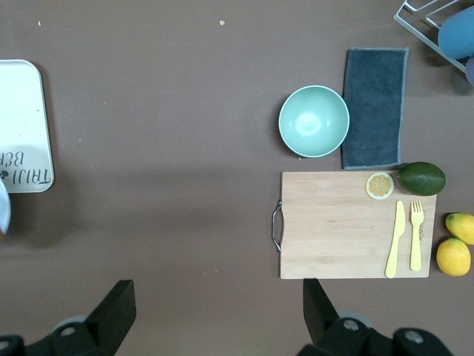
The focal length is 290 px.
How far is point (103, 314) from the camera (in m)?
0.12
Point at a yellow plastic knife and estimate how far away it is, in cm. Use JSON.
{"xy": [395, 239], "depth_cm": 61.4}
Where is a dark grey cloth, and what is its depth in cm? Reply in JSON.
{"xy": [375, 107], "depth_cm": 58.0}
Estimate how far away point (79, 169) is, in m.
0.60
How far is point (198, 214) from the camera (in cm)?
61.7
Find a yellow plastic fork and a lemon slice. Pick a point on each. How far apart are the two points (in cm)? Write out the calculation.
Yellow plastic fork: pixel (416, 234), depth ≈ 61.2 cm
Lemon slice: pixel (380, 185), depth ≈ 59.4 cm
Offset across the image ≈ 13.8 cm
Depth offset = 61.2 - 59.4 = 1.8 cm
Straight-line distance = sqrt(offset across the image^2 + depth offset^2) = sqrt(13.8^2 + 1.8^2) = 13.9 cm
